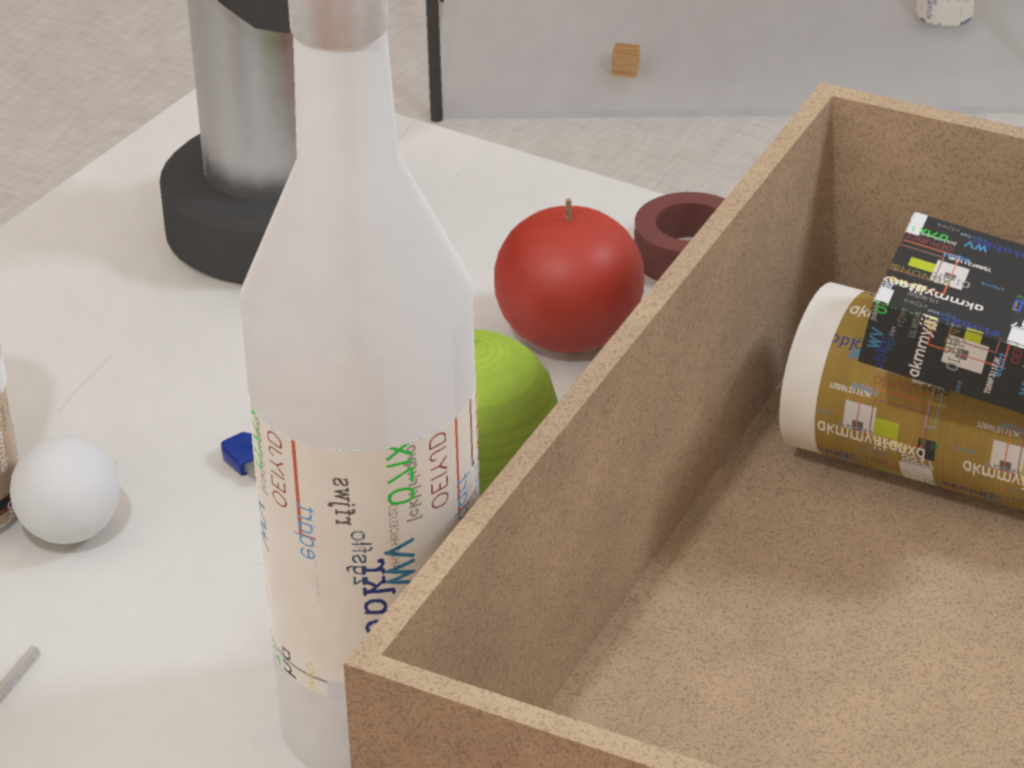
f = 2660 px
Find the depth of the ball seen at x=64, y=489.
103.3cm.
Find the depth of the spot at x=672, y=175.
268.5cm.
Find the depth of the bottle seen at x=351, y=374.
84.1cm.
